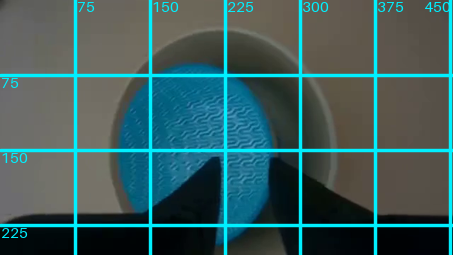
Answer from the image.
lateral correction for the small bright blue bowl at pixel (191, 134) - Left.
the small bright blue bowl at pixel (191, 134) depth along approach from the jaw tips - 0.034 m.
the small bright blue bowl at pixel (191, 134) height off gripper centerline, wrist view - Up by 0.005 m.
